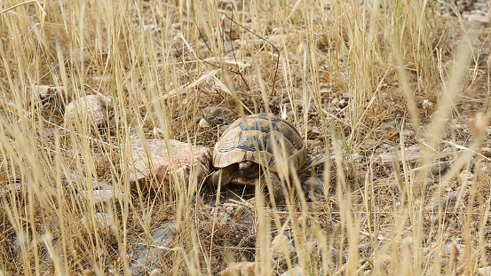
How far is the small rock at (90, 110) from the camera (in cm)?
301.2
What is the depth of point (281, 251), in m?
2.061
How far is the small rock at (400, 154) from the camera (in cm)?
257.8
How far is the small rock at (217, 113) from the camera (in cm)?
310.7
